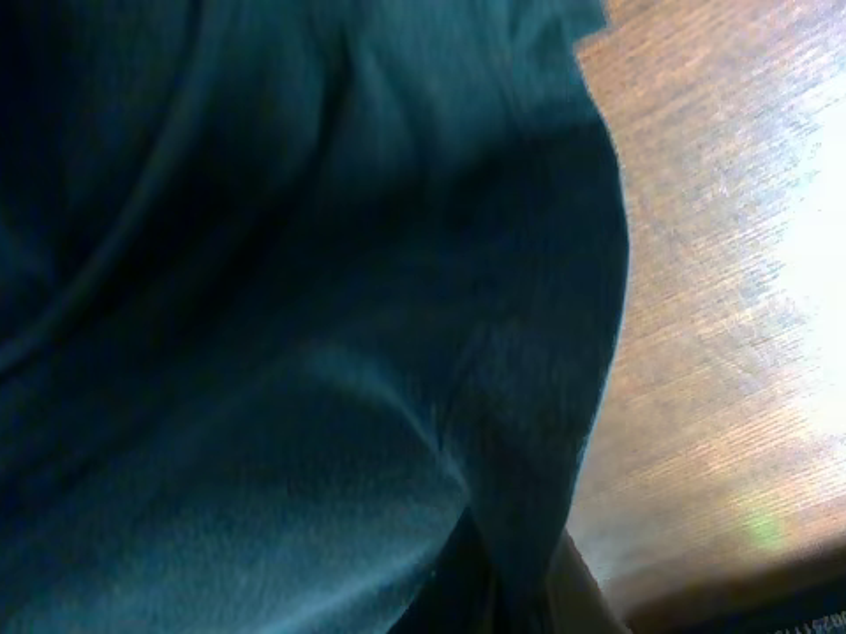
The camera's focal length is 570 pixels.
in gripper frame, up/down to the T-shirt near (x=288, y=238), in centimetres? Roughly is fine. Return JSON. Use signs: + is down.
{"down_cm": -1}
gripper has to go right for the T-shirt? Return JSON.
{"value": false}
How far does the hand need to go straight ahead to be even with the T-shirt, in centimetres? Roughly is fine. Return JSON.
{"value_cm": 13}
